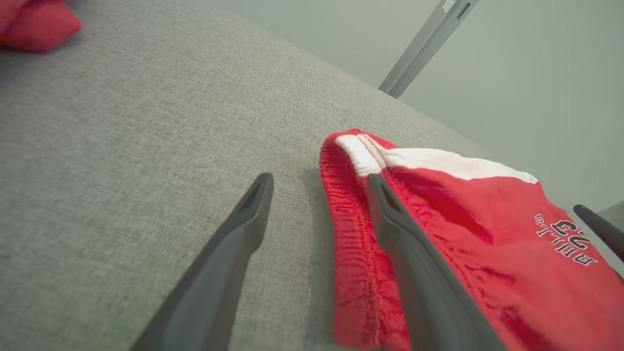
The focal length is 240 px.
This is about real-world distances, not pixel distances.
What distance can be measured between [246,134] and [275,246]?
0.073 meters

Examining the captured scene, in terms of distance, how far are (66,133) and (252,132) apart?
90 mm

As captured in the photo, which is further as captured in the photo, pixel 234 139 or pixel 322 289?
pixel 234 139

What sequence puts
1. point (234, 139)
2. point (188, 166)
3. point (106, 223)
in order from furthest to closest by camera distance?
point (234, 139) → point (188, 166) → point (106, 223)

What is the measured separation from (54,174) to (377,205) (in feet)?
0.433

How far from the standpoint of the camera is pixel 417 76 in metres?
0.608

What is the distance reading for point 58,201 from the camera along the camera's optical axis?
0.089 metres

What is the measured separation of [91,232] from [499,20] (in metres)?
0.727

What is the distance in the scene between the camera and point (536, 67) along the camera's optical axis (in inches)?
21.53

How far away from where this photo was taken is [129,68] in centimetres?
14.4

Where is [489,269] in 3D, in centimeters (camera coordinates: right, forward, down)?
(10.5, 13.7, 6.0)

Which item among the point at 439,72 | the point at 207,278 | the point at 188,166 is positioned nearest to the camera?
the point at 207,278

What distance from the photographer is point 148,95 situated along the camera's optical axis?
0.138 meters

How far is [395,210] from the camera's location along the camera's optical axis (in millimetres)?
83

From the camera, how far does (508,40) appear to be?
51.8 centimetres

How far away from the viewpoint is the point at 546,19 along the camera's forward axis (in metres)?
0.478

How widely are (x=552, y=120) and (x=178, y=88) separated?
35.34 inches

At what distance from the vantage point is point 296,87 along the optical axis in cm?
21.1

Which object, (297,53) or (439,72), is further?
(439,72)

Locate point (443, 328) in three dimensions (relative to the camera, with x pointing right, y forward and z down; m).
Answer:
(0.031, 0.054, 0.038)

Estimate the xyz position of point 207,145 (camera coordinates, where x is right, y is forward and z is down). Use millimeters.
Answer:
(-58, 132, -13)

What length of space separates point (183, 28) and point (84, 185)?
16.5 cm

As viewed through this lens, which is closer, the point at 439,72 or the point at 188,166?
the point at 188,166
